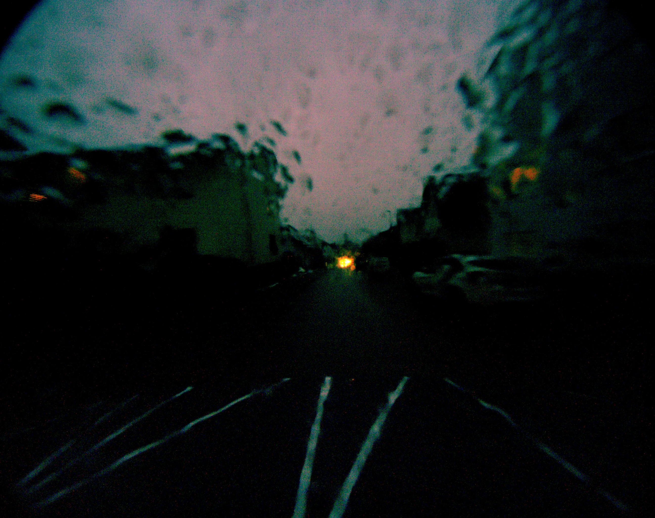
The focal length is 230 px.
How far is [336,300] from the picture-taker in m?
9.62

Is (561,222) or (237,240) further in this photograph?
(237,240)

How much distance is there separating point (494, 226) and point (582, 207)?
3.55 m

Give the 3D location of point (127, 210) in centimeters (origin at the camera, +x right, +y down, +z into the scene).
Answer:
(-943, -241, 1076)

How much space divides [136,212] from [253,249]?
5.73 meters

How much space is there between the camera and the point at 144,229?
1077cm

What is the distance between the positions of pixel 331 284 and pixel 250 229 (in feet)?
20.6

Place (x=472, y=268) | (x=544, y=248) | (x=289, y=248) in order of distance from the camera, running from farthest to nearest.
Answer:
(x=289, y=248) → (x=544, y=248) → (x=472, y=268)

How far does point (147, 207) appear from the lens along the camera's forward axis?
420 inches

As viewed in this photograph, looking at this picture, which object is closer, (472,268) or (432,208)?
(472,268)

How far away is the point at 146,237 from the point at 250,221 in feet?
16.6

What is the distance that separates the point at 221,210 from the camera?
1070 centimetres

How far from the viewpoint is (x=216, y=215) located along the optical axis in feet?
34.2

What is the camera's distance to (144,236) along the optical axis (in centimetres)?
1078

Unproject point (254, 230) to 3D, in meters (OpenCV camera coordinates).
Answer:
(-4.66, -1.93, 14.37)

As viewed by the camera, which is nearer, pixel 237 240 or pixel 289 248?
pixel 237 240

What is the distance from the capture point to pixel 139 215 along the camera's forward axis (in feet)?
35.2

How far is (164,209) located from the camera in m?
10.6

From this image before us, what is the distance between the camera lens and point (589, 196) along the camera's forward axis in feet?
20.9

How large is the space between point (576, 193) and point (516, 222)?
7.57ft

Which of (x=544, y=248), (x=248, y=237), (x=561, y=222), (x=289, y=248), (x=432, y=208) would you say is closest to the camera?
(x=561, y=222)

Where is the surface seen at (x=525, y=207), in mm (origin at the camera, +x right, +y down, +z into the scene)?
(7273, -1989, 8490)

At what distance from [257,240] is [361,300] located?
8.51m
